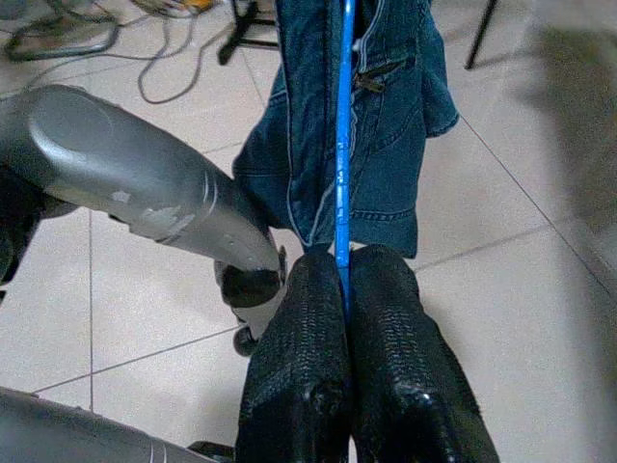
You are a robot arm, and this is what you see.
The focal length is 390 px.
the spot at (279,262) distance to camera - 0.53 m
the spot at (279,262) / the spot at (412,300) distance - 0.47 m
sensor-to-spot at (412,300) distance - 0.07 m
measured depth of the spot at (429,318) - 0.07 m
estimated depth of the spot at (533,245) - 0.88 m
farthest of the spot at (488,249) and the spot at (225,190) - The spot at (488,249)
